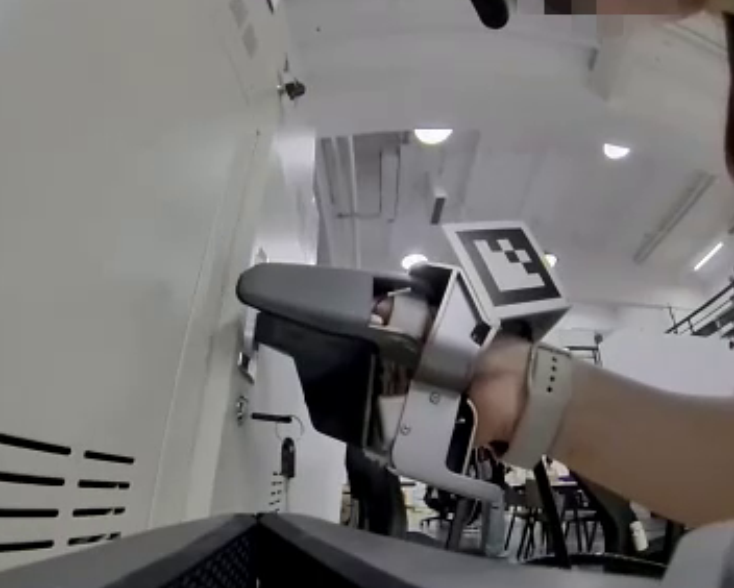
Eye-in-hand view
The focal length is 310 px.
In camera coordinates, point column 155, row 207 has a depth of 5 in.
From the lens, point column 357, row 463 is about 50 in away.
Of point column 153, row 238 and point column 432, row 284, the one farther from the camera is point column 432, row 284.
